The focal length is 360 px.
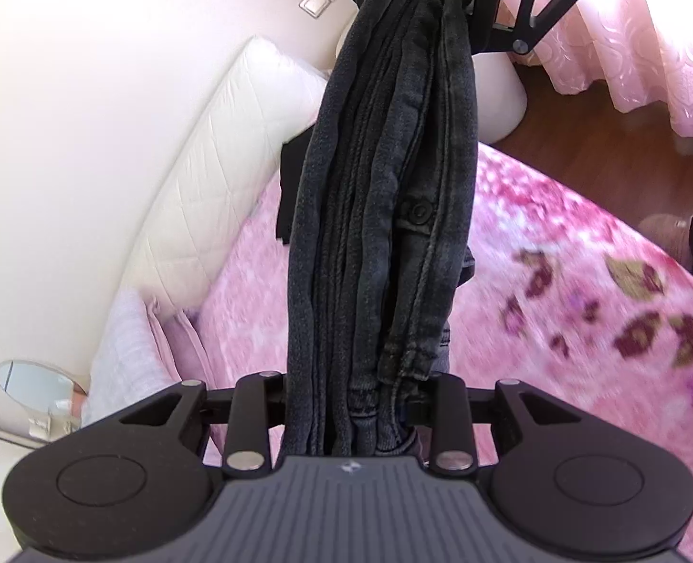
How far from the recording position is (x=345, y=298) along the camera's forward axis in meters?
0.096

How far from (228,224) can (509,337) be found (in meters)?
0.857

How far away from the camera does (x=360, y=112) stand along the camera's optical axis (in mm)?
90

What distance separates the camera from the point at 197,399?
0.283 ft

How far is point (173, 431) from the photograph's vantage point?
69 mm

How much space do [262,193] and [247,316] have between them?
368mm

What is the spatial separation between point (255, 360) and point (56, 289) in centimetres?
86.0

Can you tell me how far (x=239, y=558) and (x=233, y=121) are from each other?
3.424 feet

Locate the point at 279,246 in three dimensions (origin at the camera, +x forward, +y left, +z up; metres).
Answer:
(0.877, 0.166, 0.088)

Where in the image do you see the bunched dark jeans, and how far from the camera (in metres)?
(381,217), 0.091 metres

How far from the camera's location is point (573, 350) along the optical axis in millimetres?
355

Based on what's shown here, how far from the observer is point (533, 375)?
381 millimetres

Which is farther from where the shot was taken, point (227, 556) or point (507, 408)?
point (507, 408)

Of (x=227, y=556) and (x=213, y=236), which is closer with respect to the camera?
(x=227, y=556)

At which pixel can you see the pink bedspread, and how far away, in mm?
(571, 302), 373 mm

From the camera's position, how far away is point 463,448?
0.215ft

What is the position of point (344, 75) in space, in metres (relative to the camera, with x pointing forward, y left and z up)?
(0.088, 0.001, 0.058)

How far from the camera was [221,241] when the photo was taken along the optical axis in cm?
103.4

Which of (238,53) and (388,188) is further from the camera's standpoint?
(238,53)
